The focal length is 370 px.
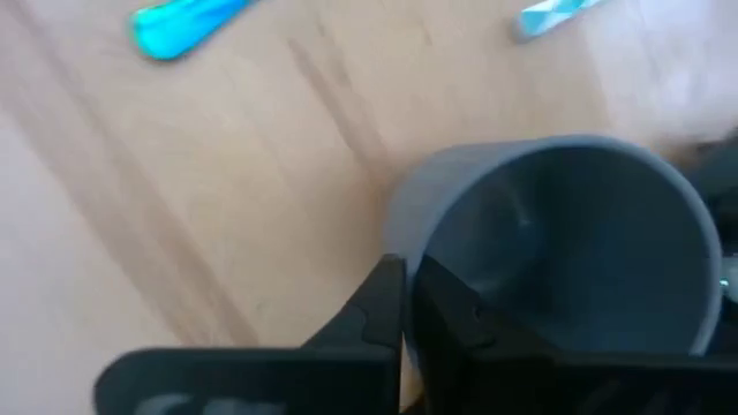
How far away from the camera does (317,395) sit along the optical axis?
0.04 meters

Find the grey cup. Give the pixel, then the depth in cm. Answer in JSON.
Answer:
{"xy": [554, 247], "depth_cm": 16.2}

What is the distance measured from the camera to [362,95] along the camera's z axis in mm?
169

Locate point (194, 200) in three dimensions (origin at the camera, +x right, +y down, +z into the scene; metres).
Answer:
(-0.070, -0.003, 0.150)

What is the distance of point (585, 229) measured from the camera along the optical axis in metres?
0.15

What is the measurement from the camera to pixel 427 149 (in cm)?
18.2

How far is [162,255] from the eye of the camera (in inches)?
5.84

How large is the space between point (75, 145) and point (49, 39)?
0.04 metres

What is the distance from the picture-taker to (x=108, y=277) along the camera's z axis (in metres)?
0.14

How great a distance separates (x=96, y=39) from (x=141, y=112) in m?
0.03

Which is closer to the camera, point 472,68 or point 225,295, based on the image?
point 225,295

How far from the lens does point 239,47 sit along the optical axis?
0.15 meters

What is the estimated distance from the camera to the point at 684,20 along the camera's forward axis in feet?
0.76

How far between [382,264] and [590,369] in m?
0.06

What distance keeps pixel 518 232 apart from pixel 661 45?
0.17m

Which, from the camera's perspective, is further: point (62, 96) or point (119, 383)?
point (62, 96)

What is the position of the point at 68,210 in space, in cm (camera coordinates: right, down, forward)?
(-11.0, 0.1, 13.6)
